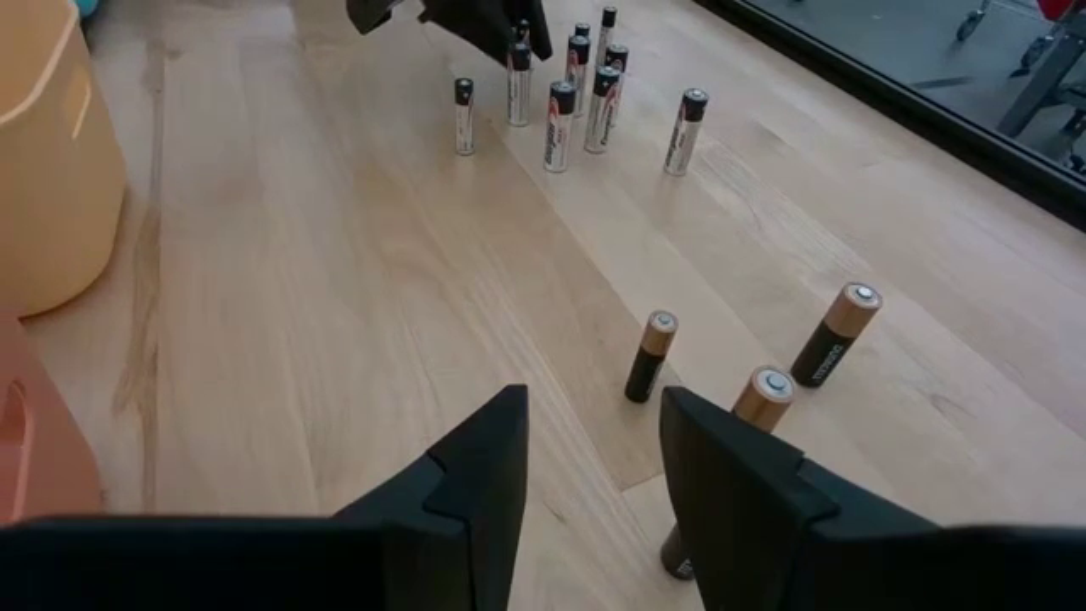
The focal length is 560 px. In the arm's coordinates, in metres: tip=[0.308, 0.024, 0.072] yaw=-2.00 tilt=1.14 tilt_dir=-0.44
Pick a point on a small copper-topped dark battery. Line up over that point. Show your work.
Small copper-topped dark battery: pixel (662, 325)
Spot straight below the gripper: (575, 560)
Offset right in the image ≈ 0.028 m
Offset up in the image ≈ 0.060 m
Image right, in the arm's axes = (cos(yaw), sin(yaw)) = (cos(-2.00), sin(-2.00)) = (-0.416, -0.909)
Image up, in the arm's axes = (-sin(yaw), cos(yaw)) = (0.909, -0.416)
Move = offset right · image right + offset up · image up = 0.028 · (-0.416, -0.909) + 0.060 · (0.909, -0.416) = (0.043, -0.050) m
Target = tip + move = (0.308, 0.024) + (0.043, -0.050) = (0.351, -0.026) m
Distance to move = √(0.043² + (-0.050)²) = 0.066 m
Lined up before the move (within 0.02 m)? 0.066 ≥ 0.02, so no
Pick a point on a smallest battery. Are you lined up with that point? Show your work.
Smallest battery: pixel (465, 87)
Spot straight below the gripper: (575, 560)
Offset right in the image ≈ -0.053 m
Offset up in the image ≈ 0.226 m
Image right, in the arm's axes = (cos(yaw), sin(yaw)) = (cos(-2.00), sin(-2.00)) = (-0.416, -0.909)
Image up, in the arm's axes = (-sin(yaw), cos(yaw)) = (0.909, -0.416)
Move = offset right · image right + offset up · image up = -0.053 · (-0.416, -0.909) + 0.226 · (0.909, -0.416) = (0.227, -0.046) m
Target = tip + move = (0.308, 0.024) + (0.227, -0.046) = (0.535, -0.022) m
Distance to move = √(0.227² + (-0.046)²) = 0.232 m
Lined up (within 0.02 m)? 0.232 ≥ 0.02, so no
